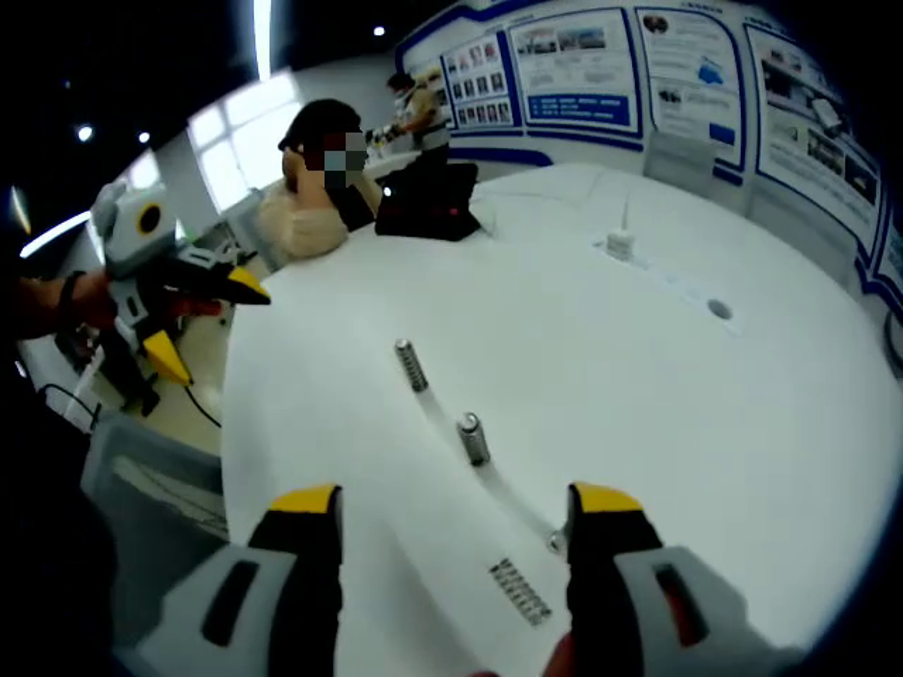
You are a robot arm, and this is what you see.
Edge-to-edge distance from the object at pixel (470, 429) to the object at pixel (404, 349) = 8 cm
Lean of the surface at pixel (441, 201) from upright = 39 deg
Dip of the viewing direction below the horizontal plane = 42 deg
